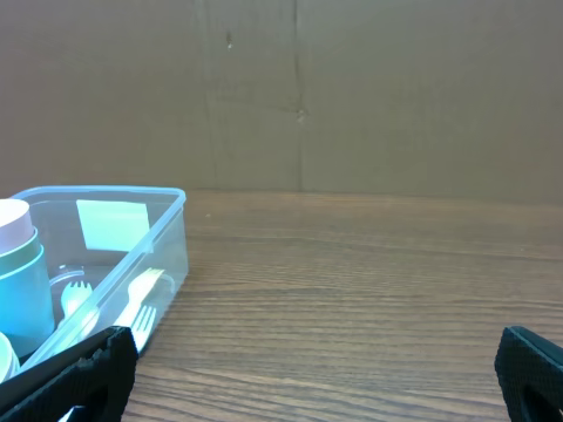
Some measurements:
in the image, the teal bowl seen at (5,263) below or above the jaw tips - above
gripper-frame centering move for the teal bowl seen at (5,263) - 0.232 meters to the left; 0.084 meters down
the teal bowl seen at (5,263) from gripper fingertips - 0.299 meters
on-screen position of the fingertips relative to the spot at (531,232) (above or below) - below
